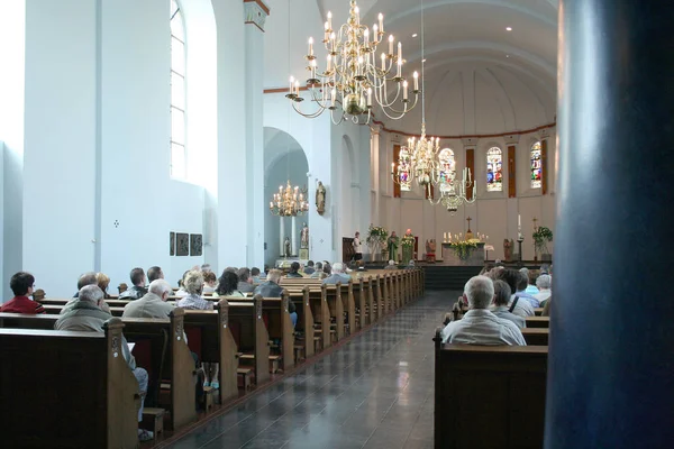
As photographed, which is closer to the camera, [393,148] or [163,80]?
[163,80]

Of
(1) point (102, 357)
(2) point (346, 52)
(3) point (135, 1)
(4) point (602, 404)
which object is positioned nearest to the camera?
(4) point (602, 404)

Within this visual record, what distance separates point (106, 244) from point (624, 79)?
9.06 m

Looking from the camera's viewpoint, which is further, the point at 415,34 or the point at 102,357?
the point at 415,34

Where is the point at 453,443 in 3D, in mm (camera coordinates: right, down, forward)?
(649, 1227, 3293)

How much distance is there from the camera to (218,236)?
12867 mm

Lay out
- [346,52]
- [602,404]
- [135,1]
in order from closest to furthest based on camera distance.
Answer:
[602,404], [346,52], [135,1]

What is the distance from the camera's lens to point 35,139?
7902 mm

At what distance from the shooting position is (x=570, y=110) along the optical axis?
1.11 m

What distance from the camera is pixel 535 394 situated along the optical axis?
3.25 meters

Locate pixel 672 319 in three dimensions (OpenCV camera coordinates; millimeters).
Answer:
(556, 157, 978)

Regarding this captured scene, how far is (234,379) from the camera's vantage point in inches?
211

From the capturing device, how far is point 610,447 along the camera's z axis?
102cm

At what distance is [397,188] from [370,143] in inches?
156

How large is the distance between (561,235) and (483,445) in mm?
2516

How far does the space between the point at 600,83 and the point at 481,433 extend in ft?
8.78

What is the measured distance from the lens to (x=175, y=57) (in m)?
12.8

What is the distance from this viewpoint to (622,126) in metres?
1.02

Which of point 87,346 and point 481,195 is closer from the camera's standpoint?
point 87,346

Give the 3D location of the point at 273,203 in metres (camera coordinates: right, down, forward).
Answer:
(-2.29, -0.75, 21.25)

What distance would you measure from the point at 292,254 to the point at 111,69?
1631cm

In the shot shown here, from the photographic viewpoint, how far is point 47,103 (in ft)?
26.7

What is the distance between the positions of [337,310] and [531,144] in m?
21.0
